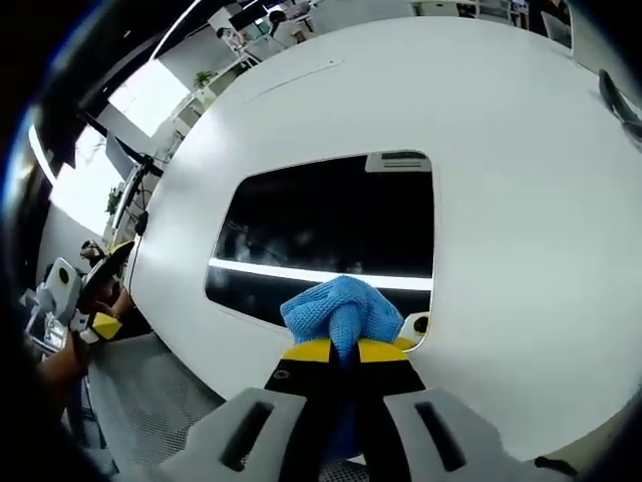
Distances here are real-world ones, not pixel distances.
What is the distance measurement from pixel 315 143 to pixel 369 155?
8.2 cm

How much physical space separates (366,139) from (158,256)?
427 millimetres

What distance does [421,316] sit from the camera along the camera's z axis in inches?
4.58

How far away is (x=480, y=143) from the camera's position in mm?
146

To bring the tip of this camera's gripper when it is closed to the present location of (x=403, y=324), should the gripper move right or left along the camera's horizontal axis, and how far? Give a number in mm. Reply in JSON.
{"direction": "right", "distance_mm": 33}

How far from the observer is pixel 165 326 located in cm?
23.4

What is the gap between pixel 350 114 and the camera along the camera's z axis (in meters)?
0.230

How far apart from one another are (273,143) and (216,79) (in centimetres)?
406.1

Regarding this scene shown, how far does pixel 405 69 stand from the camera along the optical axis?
0.780 ft

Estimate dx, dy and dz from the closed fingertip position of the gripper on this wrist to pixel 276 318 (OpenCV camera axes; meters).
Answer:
(-0.057, 0.006, 0.031)

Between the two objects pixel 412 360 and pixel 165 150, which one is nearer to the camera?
pixel 412 360

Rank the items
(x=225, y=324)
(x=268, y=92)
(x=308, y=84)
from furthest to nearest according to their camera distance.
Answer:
(x=268, y=92), (x=308, y=84), (x=225, y=324)

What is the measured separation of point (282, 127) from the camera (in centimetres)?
28.5

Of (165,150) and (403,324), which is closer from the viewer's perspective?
(403,324)

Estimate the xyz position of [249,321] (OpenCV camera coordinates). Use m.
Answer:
(-0.077, 0.072, 0.175)

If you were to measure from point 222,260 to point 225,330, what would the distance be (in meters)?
0.078

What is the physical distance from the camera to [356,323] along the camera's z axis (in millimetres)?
101

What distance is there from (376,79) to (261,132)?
0.209m

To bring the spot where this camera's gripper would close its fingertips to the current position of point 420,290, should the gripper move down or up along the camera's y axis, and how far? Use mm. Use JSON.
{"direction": "up", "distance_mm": 26}

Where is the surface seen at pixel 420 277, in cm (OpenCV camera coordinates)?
(5.6, 2.2, 12.6)

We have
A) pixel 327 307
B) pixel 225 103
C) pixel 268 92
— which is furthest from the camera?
pixel 225 103

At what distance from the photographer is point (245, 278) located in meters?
0.187

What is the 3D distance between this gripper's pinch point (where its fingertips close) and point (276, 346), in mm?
71

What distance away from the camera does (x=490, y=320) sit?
102 mm

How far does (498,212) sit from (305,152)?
20.9 cm

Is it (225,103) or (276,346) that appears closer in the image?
(276,346)

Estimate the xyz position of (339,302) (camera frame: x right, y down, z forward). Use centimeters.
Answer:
(0.4, 3.0, 10.5)
